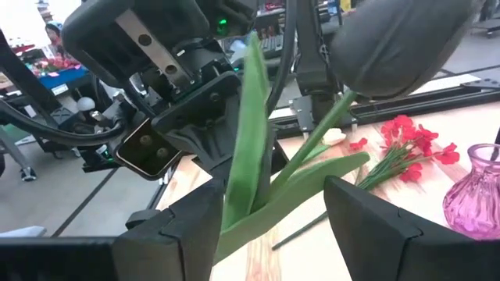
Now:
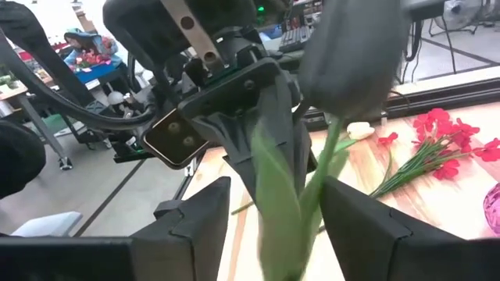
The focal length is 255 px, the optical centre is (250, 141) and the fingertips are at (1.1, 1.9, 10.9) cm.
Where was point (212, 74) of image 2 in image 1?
[179, 90]
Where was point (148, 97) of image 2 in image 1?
[117, 112]
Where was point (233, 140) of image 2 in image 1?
[206, 148]
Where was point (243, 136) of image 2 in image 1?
[214, 145]
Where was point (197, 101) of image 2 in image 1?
[169, 117]
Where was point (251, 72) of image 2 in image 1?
[216, 85]
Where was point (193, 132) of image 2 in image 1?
[166, 143]
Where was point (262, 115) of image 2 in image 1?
[230, 123]
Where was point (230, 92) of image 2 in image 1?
[197, 105]
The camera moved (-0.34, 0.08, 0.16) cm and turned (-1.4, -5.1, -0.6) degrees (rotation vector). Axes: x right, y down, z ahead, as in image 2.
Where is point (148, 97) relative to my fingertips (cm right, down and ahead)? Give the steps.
Same point in image 1: (117, 112)
Lens distortion: small
Without the rotation = (117, 112) rotated by (1.4, 5.1, 0.6) degrees = (145, 106)
Shift in y = 106 − 97 = 9 px, too small to triangulate
Depth by eye ≈ 17.2 cm
Right of the camera = (x − centre x) × depth / focal length = (148 − 250) × 17.2 / 255 = -6.9 cm
Down from the camera = (y − centre y) × depth / focal length = (97 − 141) × 17.2 / 255 = -3.0 cm
Offset = (right, down, depth) − fingertips = (-6.9, -3.0, 17.2) − (1.1, 1.9, 10.9) = (-8.0, -4.9, 6.3) cm
Is that point where the fingertips would close? no
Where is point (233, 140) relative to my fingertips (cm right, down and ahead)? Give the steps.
Same point in image 1: (206, 148)
Lens distortion: small
Without the rotation = (206, 148) rotated by (1.4, 5.1, 0.6) degrees = (229, 141)
Shift in x = 229 − 233 = -4 px, too small to triangulate
Depth by eye ≈ 13.3 cm
Right of the camera = (x − centre x) × depth / focal length = (233 − 250) × 13.3 / 255 = -0.9 cm
Down from the camera = (y − centre y) × depth / focal length = (140 − 141) × 13.3 / 255 = -0.1 cm
Offset = (right, down, depth) − fingertips = (-0.9, -0.1, 13.3) − (1.1, 1.9, 10.9) = (-2.0, -2.0, 2.4) cm
Is that point where the fingertips would close? no
